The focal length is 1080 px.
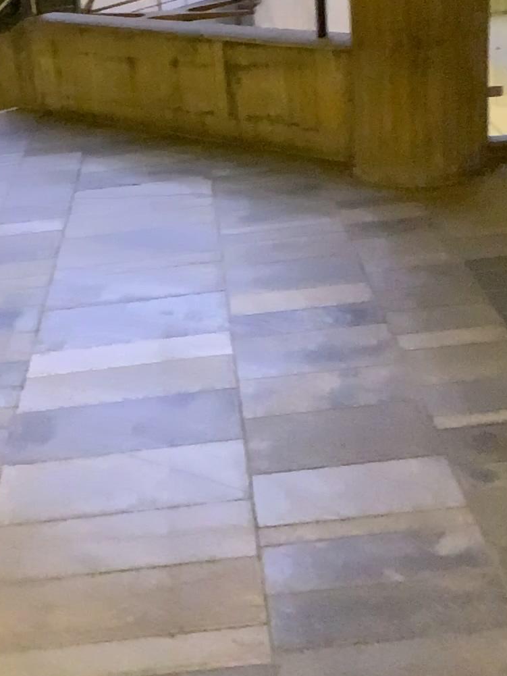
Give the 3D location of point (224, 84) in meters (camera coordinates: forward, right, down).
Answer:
(4.85, -0.13, -1.16)

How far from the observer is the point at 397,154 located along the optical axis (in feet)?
13.8

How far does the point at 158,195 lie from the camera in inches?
173

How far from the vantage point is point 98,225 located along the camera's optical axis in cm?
412

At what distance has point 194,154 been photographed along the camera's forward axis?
15.9 ft

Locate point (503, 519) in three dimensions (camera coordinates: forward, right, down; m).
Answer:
(2.27, 0.51, 0.37)

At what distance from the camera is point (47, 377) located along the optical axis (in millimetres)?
3003

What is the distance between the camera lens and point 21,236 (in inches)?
161

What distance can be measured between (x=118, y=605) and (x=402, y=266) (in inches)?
68.6

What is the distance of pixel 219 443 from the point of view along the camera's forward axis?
2631 millimetres

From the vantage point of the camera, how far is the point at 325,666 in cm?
194

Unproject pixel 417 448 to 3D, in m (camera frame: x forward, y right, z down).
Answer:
(2.54, 0.38, 0.25)

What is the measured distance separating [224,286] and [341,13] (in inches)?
60.7

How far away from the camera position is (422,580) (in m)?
2.12

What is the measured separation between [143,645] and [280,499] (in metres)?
0.51
